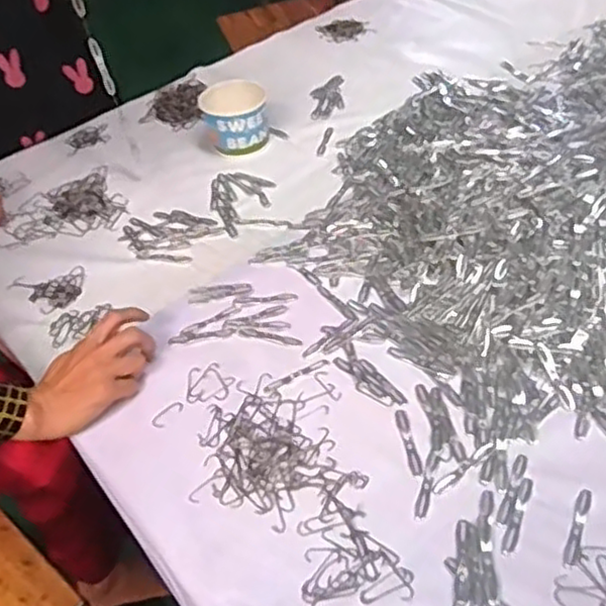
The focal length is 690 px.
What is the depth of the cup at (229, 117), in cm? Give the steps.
Edge pixels: (234, 79), (234, 156)
Real size ~ 10.8 cm
Apparent size = 156 - 79 = 77 px
Distance = focal length * real size / apparent size = 690 * 10.8 / 77 = 96.8 cm
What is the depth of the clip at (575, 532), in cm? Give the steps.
Edge pixels: (587, 489), (569, 566)
Real size ~ 6.3 cm
Apparent size = sqrt((587 - 569)**2 + (566 - 489)**2) = 79 px
Distance = focal length * real size / apparent size = 690 * 6.3 / 79 = 55.0 cm
